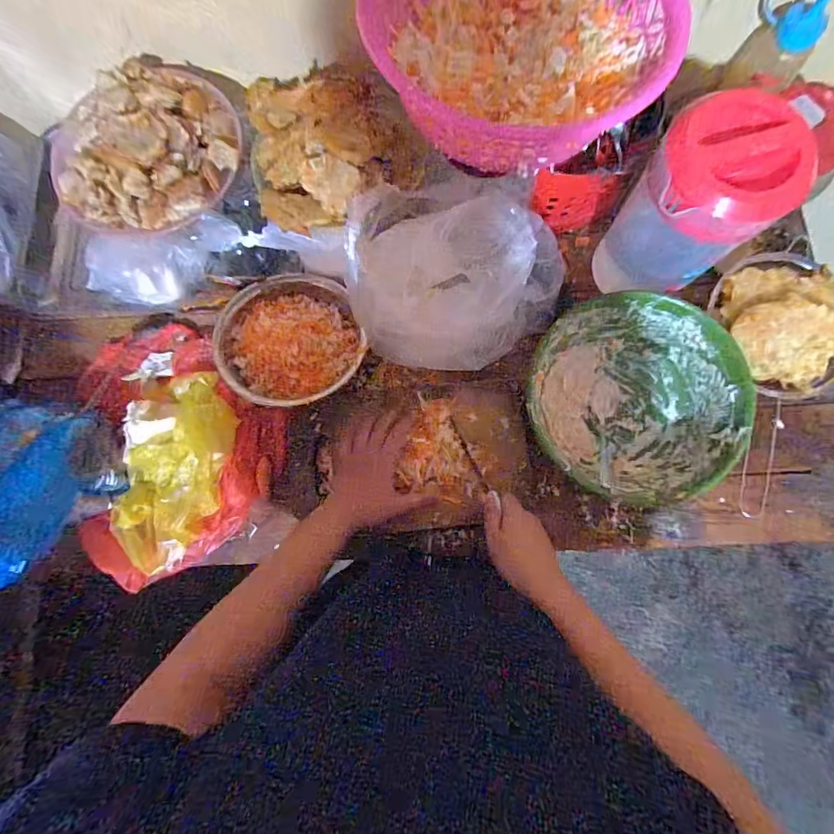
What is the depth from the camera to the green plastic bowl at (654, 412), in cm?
54.6
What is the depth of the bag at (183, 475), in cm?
54.9
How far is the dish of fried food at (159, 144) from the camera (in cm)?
50.2
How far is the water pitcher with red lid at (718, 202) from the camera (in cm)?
48.2
